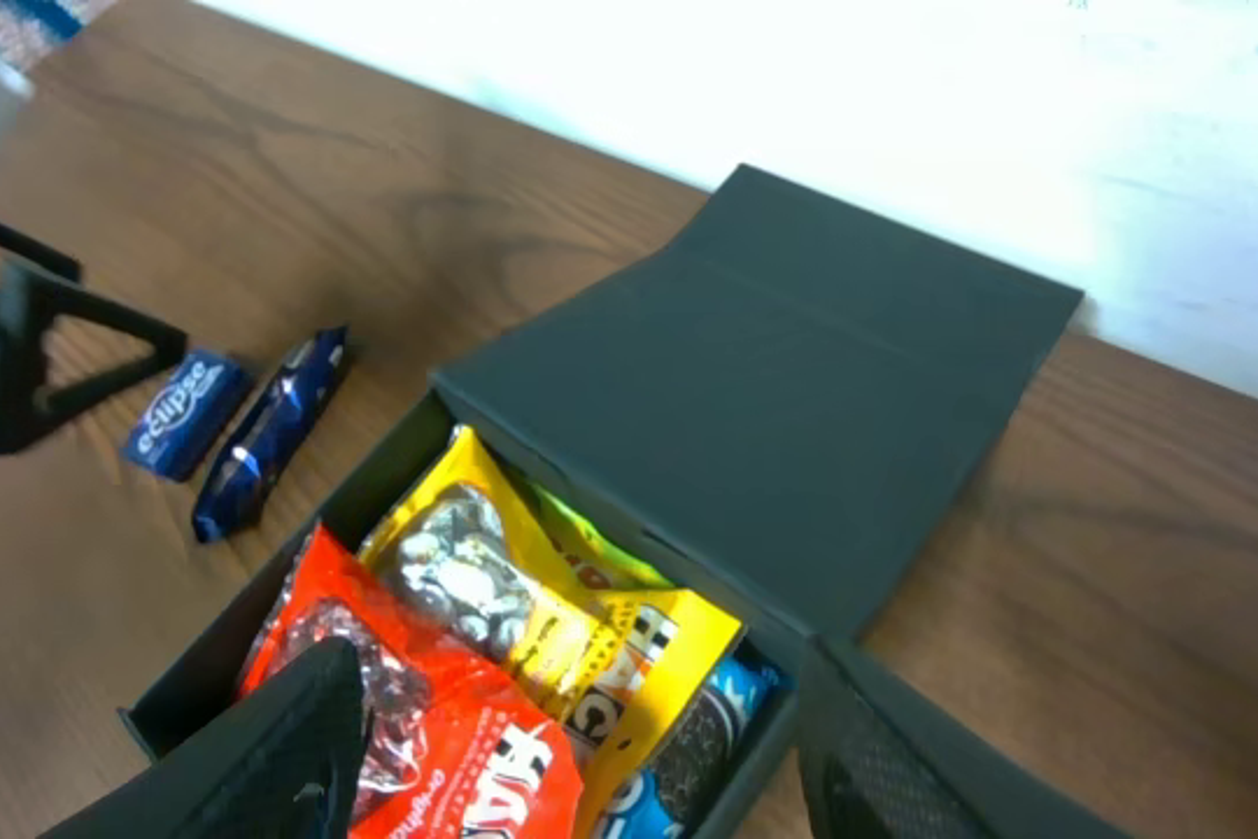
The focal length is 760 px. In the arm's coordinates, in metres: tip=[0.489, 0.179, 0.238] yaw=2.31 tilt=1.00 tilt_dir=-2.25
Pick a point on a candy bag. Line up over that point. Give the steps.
Candy bag: at (469, 772)
Spot straight below the gripper: (701, 817)
Offset right in the picture ≈ -0.073 m
Offset up in the picture ≈ 0.011 m
Picture right, in the arm's axes = (cos(yaw), sin(yaw)) = (cos(2.31), sin(2.31)) = (-0.674, 0.739)
Picture up, in the arm's axes = (-sin(yaw), cos(yaw)) = (-0.739, -0.674)
Move = offset right × picture right + offset up × picture up = -0.073 × (-0.674, 0.739) + 0.011 × (-0.739, -0.674) = (0.041, -0.061) m
Goal = tip + move = (0.489, 0.179) + (0.041, -0.061) = (0.530, 0.118) m
Length of the move = √(0.041² + (-0.061)²) = 0.073 m
Lined up to begin with (within 0.02 m)? 0.073 ≥ 0.02, so no
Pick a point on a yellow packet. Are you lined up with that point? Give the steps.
Yellow packet: at (460, 551)
Spot straight below the gripper: (701, 817)
Offset right in the picture ≈ -0.091 m
Offset up in the picture ≈ 0.098 m
Picture right, in the arm's axes = (cos(yaw), sin(yaw)) = (cos(2.31), sin(2.31)) = (-0.674, 0.739)
Picture up, in the arm's axes = (-sin(yaw), cos(yaw)) = (-0.739, -0.674)
Move = offset right × picture right + offset up × picture up = -0.091 × (-0.674, 0.739) + 0.098 × (-0.739, -0.674) = (-0.011, -0.133) m
Goal = tip + move = (0.489, 0.179) + (-0.011, -0.133) = (0.478, 0.046) m
Length of the move = √((-0.011)² + (-0.133)²) = 0.133 m
Lined up (within 0.02 m)? 0.133 ≥ 0.02, so no
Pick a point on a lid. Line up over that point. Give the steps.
Lid: at (769, 385)
Spot straight below the gripper: (701, 817)
Offset right in the picture ≈ 0.045 m
Offset up in the picture ≈ 0.176 m
Picture right, in the arm's axes = (cos(yaw), sin(yaw)) = (cos(2.31), sin(2.31)) = (-0.674, 0.739)
Picture up, in the arm's axes = (-sin(yaw), cos(yaw)) = (-0.739, -0.674)
Move = offset right × picture right + offset up × picture up = 0.045 × (-0.674, 0.739) + 0.176 × (-0.739, -0.674) = (-0.160, -0.085) m
Goal = tip + move = (0.489, 0.179) + (-0.160, -0.085) = (0.329, 0.094) m
Length of the move = √((-0.160)² + (-0.085)²) = 0.181 m
Lined up to begin with (within 0.02 m)? 0.181 ≥ 0.02, so no
